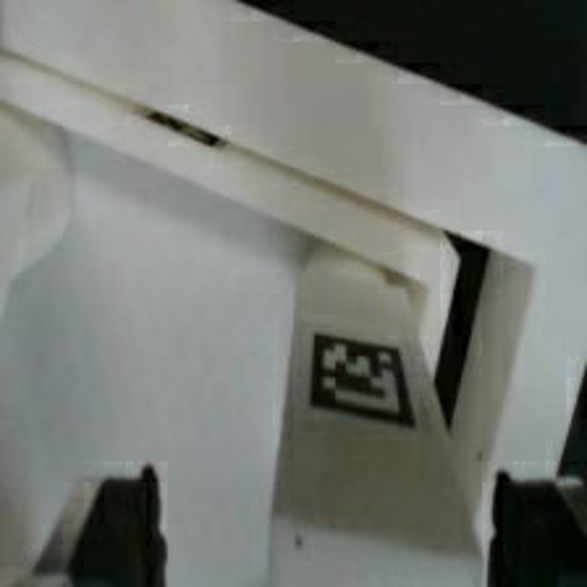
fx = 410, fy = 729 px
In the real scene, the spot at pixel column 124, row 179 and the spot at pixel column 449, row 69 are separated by 11.2 cm, point to point.
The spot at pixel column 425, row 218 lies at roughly 11.6 cm from the camera.
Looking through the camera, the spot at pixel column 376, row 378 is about 8.9 cm away.
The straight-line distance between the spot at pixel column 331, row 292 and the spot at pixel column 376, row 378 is 3.0 cm.
